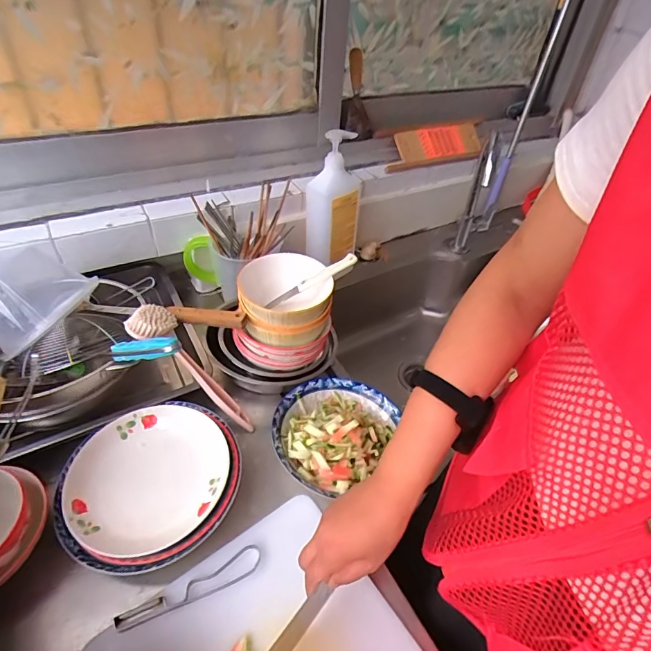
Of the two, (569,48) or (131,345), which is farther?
(569,48)

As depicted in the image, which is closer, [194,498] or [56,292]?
[194,498]

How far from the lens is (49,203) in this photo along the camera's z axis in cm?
67.9

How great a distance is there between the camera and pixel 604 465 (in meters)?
0.263

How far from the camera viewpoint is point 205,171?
793 mm

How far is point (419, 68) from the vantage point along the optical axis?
985 mm

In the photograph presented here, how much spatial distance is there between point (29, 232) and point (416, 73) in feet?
2.894

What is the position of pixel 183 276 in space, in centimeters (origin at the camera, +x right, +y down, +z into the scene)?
(-31.0, -10.7, 91.5)

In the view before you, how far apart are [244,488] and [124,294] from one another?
370mm

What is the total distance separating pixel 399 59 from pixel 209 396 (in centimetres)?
85.3

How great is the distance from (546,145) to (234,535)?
1.319m

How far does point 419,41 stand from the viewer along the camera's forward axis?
95.6cm

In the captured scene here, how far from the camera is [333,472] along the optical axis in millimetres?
538

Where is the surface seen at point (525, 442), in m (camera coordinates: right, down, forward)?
(0.160, 0.094, 0.333)

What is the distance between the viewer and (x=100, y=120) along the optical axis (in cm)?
66.9

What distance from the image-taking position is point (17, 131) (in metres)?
0.638

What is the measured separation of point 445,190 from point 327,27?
1.509 feet

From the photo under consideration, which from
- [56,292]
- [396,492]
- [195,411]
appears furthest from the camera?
[56,292]

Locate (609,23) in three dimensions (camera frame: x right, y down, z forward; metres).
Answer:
(0.727, -0.773, 1.068)

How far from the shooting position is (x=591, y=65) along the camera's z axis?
1.128m

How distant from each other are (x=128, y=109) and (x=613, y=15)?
46.98 inches

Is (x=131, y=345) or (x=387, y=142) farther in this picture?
(x=387, y=142)

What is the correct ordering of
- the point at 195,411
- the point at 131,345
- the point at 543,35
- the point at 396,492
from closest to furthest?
the point at 396,492 < the point at 131,345 < the point at 195,411 < the point at 543,35
